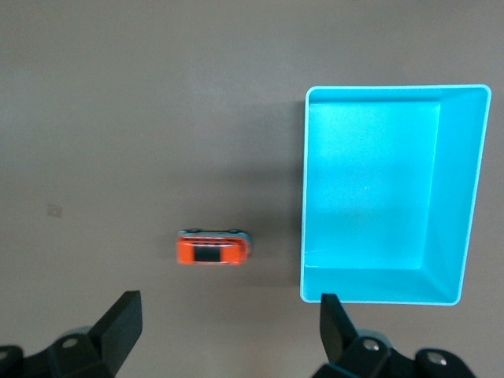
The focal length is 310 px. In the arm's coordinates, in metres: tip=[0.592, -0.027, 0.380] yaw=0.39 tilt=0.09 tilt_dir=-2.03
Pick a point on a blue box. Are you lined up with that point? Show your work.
Blue box: pixel (392, 153)
Where the gripper would land: (260, 186)
Offset right in the picture: about 0.225 m
Offset up in the picture: about 0.057 m
Picture right, in the arm's axes = (cos(yaw), sin(yaw)) = (cos(0.39), sin(0.39)) = (0.925, 0.380)
Picture up, in the arm's axes = (-sin(yaw), cos(yaw)) = (-0.380, 0.925)
Move = offset right * picture right + offset up * picture up = 0.225 * (0.925, 0.380) + 0.057 * (-0.380, 0.925) = (0.186, 0.138) m
Goal = tip + move = (0.592, -0.027) + (0.186, 0.138) = (0.778, 0.111) m
Distance to move = sqrt(0.186^2 + 0.138^2) = 0.232 m
Lined up (within 0.02 m)? 0.232 >= 0.02, so no
